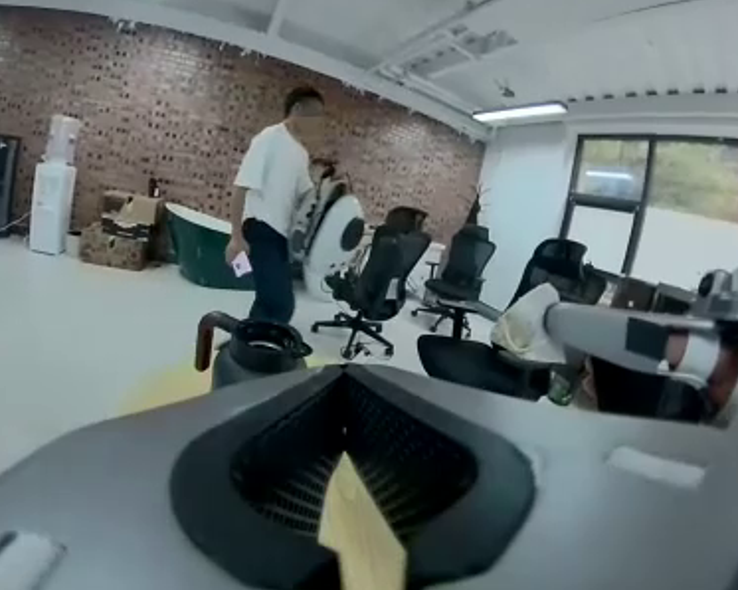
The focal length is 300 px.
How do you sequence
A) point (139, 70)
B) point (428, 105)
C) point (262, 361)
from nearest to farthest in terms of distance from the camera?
point (262, 361) → point (139, 70) → point (428, 105)

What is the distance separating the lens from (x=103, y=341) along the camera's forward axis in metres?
1.46

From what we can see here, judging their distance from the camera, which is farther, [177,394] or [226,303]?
[226,303]

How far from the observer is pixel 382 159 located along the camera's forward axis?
353.2 cm

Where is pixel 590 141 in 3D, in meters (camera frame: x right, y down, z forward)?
(2.918, -1.828, 3.033)

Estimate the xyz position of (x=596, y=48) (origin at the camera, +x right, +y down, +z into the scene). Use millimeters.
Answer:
(2070, -2017, 1691)

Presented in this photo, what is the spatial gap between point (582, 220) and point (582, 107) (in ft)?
4.57

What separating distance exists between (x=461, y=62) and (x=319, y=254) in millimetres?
2698

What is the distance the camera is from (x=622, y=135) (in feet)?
8.77

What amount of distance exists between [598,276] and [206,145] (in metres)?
3.38

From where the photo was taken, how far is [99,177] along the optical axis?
2193 millimetres

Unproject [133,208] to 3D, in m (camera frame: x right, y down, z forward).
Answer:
(-2.166, -0.699, 2.206)

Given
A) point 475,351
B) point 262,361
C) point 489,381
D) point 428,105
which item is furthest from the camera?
point 428,105

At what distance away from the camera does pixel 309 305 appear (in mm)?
2924

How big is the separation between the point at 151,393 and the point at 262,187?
3.253ft

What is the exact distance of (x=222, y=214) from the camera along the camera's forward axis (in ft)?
9.60

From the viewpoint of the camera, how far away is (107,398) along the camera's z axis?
3.749 feet

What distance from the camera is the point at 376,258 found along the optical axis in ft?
6.58

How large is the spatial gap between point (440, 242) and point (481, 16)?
3.17m

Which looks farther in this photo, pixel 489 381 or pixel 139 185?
pixel 139 185

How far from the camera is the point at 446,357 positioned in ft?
4.69

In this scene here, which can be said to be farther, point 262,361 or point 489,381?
point 489,381

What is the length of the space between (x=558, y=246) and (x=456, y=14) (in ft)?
6.51
